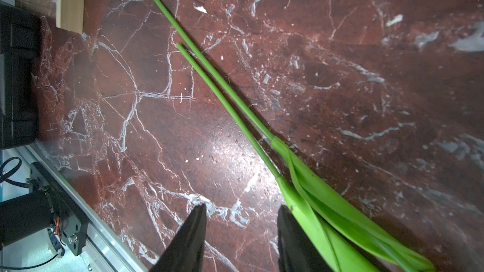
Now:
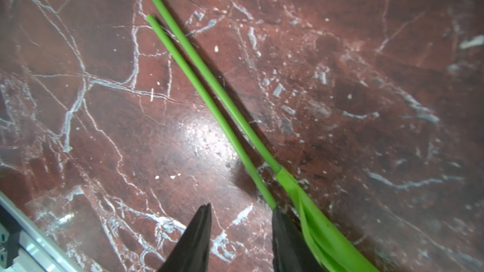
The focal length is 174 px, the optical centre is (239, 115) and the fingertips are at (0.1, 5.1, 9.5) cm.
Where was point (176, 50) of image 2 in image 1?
[196, 63]
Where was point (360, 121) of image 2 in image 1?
[327, 91]
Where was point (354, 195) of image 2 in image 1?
[333, 151]
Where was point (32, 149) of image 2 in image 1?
[100, 153]
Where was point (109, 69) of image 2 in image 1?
[153, 84]
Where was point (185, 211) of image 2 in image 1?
[208, 186]
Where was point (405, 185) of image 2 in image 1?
[371, 136]
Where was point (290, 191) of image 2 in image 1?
[284, 156]
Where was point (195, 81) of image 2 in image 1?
[209, 83]
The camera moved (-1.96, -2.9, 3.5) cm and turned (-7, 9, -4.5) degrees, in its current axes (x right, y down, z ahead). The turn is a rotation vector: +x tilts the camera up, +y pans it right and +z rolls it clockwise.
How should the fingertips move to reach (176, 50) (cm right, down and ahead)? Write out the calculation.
In image 1: (196, 63)
Lens distortion: small, but non-square pixels can throw off triangulation
Estimated depth ≈ 11.3 cm
Right of the camera ≈ -4.1 cm
Down from the camera ≈ -3.9 cm
Offset = (right, down, depth) - fingertips = (-4.1, -3.9, 11.3) - (0.1, 5.1, 9.5) = (-4.2, -9.0, 1.8) cm
Between the fingers? no
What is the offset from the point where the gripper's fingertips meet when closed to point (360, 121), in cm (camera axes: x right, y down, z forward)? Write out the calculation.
In image 1: (327, 91)
Lens distortion: small
Without the rotation = (327, 91) rotated by (7, -9, 4.5) degrees = (299, 77)
Shift in x = 299 - 360 = -61 px
Pixels from centre = 299 - 239 = 60 px
Depth = (focal length · move right - pixels from centre · move ahead) / shift = (174 · (-1.96) - 60 · 3.5) / (-61) = (-341.04 - 210) / (-61) = -551.04 / (-61) = 9.0 cm
Right of the camera = (x - centre x) · depth / focal length = (360 - 239) · 9.0 / 174 = 6.3 cm
Down from the camera = (y - centre y) · depth / focal length = (121 - 115) · 9.0 / 174 = 0.3 cm
Offset = (right, down, depth) - fingertips = (6.3, 0.3, 9.0) - (0.1, 5.1, 9.5) = (6.2, -4.8, -0.5) cm
Between the fingers? no
